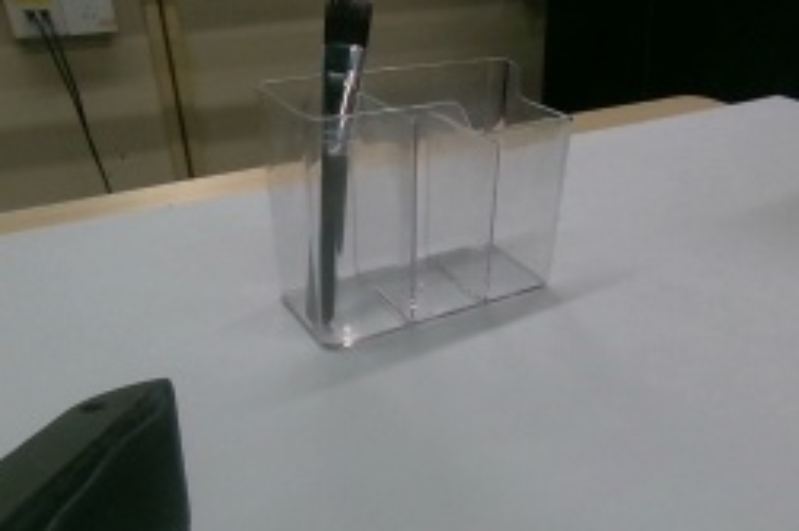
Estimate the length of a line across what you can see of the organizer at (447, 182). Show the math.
True span ≈ 11.5 cm
Opposite edges: (410, 69), (434, 316)
Span in the image = √((434 - 410)² + (316 - 69)²) = 248 px
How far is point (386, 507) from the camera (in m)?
0.23
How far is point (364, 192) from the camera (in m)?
0.27
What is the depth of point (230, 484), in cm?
23.4
